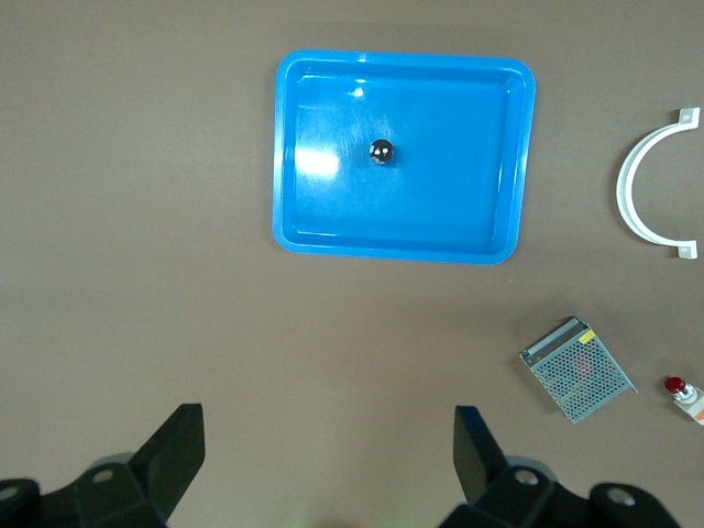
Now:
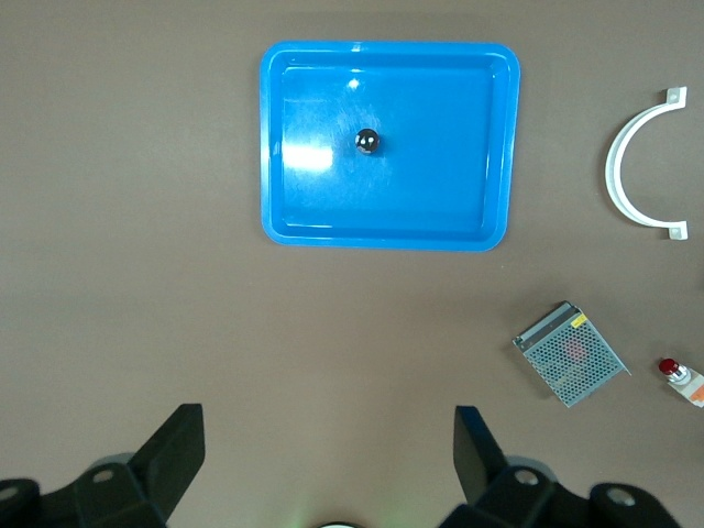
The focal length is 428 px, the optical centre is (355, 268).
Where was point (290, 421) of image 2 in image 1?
[294, 429]
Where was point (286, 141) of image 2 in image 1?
[299, 149]
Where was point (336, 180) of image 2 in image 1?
[347, 190]
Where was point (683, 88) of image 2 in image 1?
[696, 109]
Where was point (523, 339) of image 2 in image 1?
[530, 353]
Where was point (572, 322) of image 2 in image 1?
[580, 338]
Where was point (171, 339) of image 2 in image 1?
[176, 343]
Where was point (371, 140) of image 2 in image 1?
[385, 150]
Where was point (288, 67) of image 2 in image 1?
[304, 76]
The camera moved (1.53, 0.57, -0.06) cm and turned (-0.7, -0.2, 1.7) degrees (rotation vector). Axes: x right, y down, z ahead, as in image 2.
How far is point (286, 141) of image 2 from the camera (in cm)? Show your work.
Match in image 1: (299, 149)
Lens distortion: small
Without the rotation = (299, 149) rotated by (0.7, 0.2, -1.7) degrees = (297, 145)
Parallax in x = 297 - 286 = 11 px
Pixels from centre = 297 - 355 = -58 px
Depth = (focal length * move right - pixels from centre * move ahead) / parallax = (428 * 1.53 - (-58) * (-0.06)) / 11 = (654.84 - 3.48) / 11 = 651.36 / 11 = 59.2 cm
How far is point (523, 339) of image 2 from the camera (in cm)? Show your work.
Match in image 1: (530, 353)
Lens distortion: small
Without the rotation = (530, 353) rotated by (0.7, 0.2, -1.7) degrees = (534, 342)
Parallax in x = 534 - 523 = 11 px
Pixels from centre = 534 - 355 = 179 px
Depth = (focal length * move right - pixels from centre * move ahead) / parallax = (428 * 1.53 - 179 * (-0.06)) / 11 = (654.84 - (-10.74)) / 11 = 665.58 / 11 = 60.5 cm
